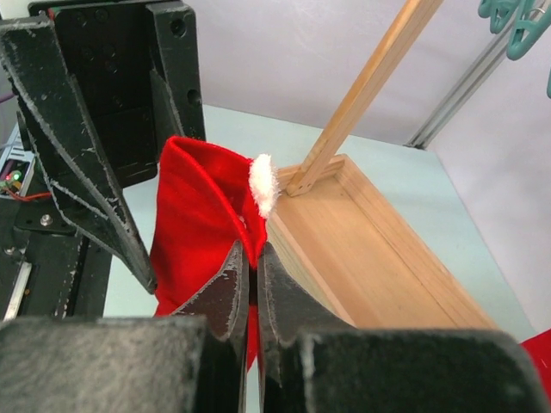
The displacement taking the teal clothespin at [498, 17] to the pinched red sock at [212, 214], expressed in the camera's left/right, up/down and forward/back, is 24 centimeters to the left, 18 centimeters down and 18 centimeters back.
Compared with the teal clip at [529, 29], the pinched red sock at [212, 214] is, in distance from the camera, closer.
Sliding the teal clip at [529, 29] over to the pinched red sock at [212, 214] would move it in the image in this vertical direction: down.
